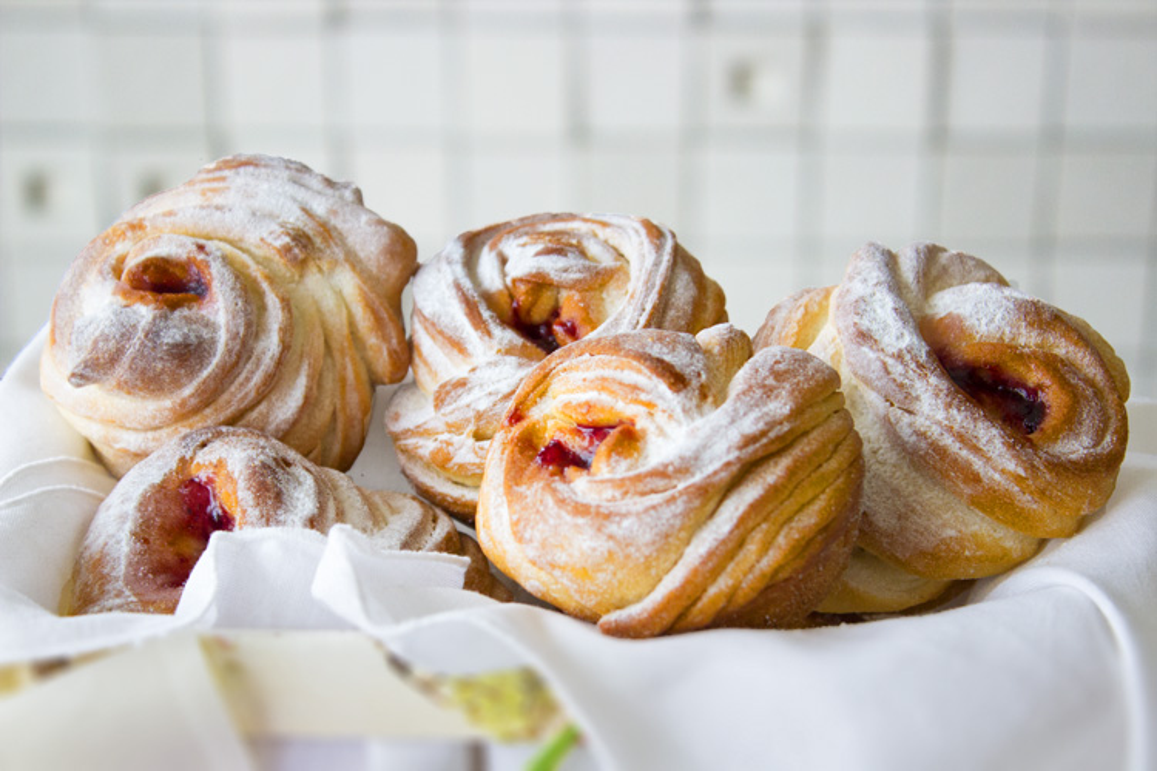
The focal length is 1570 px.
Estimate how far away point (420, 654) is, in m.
0.282
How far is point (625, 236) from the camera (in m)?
0.395
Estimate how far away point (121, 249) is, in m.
0.389
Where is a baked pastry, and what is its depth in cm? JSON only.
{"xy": [236, 498], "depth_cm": 34.6}
